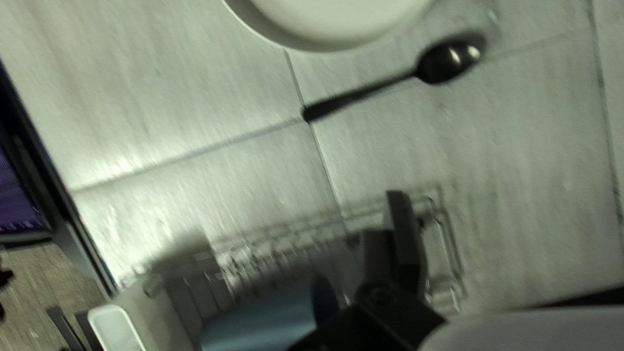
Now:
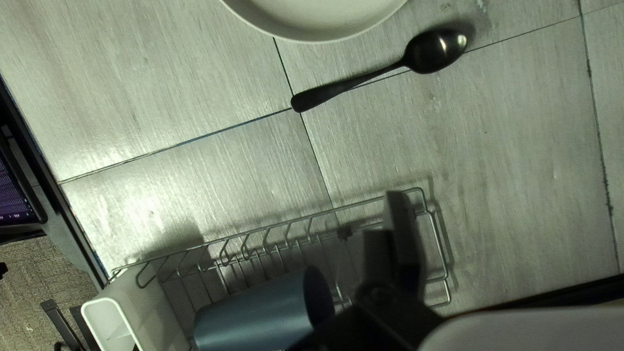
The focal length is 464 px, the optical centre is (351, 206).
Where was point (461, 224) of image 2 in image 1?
[471, 234]
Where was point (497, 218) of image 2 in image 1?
[507, 228]
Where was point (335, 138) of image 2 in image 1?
[345, 148]
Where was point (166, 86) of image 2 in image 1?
[177, 96]
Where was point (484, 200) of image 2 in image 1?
[494, 210]
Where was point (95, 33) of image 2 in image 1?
[107, 44]
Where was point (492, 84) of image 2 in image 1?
[503, 95]
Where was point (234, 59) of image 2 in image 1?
[245, 70]
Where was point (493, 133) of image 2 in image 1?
[503, 143]
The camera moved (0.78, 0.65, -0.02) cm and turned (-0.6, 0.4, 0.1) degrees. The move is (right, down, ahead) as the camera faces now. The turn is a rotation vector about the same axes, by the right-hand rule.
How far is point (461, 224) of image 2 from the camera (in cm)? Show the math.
In image 1: (471, 234)
Lens distortion: small
Without the rotation = (471, 234) rotated by (0.6, -0.4, -0.1) degrees = (468, 229)
Parallax in x = 468 - 461 = 7 px, too small to triangulate
Depth ~ 54.4 cm
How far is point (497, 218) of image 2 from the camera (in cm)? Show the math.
In image 1: (507, 228)
Lens distortion: small
Without the rotation = (507, 228) rotated by (0.6, -0.4, -0.1) degrees = (503, 223)
Parallax in x = 503 - 497 = 6 px, too small to triangulate
Depth ~ 54.0 cm
